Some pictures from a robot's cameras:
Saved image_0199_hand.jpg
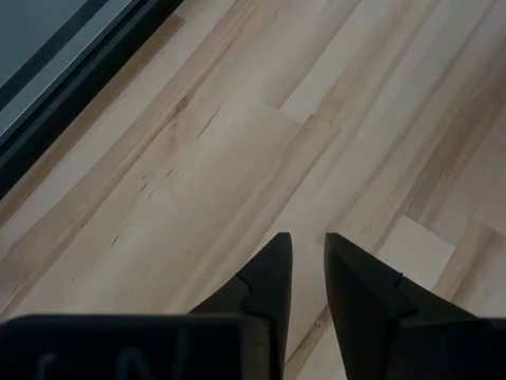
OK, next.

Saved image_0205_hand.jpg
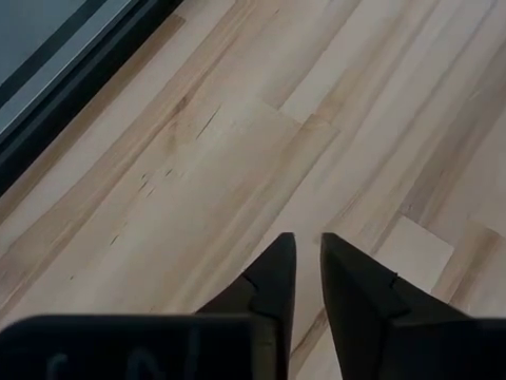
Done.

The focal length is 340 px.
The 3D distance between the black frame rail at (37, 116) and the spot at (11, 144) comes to 0.027 m.
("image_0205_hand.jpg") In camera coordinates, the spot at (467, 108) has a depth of 0.244 m.
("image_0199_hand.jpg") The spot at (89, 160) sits 0.263 m from the camera.
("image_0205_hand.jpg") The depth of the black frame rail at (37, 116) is 0.267 m.
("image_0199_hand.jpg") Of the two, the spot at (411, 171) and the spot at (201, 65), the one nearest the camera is the spot at (411, 171).
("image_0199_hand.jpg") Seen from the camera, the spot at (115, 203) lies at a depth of 0.252 m.
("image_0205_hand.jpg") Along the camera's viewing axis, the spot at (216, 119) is 0.262 m out.
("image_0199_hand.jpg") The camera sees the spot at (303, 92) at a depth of 0.261 m.
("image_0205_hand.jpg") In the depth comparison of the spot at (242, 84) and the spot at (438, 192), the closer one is the spot at (438, 192).
